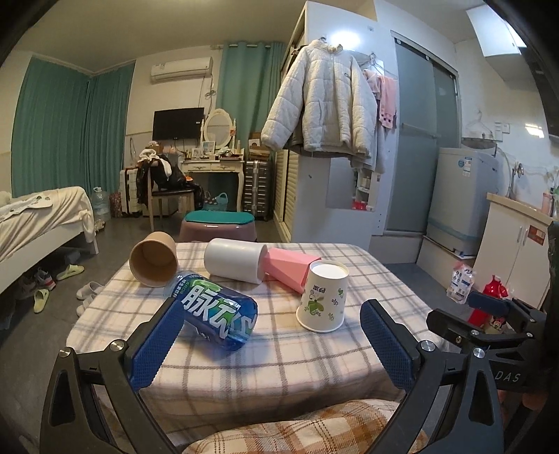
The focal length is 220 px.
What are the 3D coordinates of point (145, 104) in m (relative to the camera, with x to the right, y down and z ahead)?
(-1.828, -1.951, 2.262)

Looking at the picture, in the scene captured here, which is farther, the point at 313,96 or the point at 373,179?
the point at 373,179

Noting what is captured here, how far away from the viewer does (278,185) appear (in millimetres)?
2380

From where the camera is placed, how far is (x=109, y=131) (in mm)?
2325

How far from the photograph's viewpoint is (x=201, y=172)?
248.2cm

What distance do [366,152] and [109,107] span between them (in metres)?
3.67

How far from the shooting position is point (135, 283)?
13.08 inches

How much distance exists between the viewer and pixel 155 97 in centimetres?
224.6

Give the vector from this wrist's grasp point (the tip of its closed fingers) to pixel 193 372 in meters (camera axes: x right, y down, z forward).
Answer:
(-0.084, 0.110, 0.059)

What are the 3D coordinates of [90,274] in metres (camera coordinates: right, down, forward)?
(-1.306, 0.256, 1.123)

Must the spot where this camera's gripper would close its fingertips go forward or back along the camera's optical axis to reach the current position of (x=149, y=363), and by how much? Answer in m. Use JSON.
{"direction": "back", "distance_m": 0.064}

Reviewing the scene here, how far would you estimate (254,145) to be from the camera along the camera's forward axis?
2.50 metres

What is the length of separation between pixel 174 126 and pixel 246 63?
4.309ft

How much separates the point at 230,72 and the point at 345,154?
2252 mm

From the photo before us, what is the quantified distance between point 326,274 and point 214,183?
2534 mm

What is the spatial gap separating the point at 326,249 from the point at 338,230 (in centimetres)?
98.1

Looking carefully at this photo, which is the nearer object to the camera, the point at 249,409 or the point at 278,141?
the point at 249,409

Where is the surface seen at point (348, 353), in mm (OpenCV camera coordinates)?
(95, 142, 227)

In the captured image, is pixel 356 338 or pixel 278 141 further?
pixel 278 141

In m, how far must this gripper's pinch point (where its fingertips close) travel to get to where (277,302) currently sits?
0.21

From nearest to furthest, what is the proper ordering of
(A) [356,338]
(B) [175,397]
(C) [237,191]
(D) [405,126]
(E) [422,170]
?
(B) [175,397] < (A) [356,338] < (D) [405,126] < (E) [422,170] < (C) [237,191]

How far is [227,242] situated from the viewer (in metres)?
0.37

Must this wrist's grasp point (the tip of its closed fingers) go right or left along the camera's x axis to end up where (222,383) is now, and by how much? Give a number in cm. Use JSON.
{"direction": "left", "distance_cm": 5.1}

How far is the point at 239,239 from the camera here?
86.2 cm

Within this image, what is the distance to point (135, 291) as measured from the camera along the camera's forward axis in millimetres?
309

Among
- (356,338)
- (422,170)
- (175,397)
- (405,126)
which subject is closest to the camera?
(175,397)

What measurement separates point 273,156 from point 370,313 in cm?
255.5
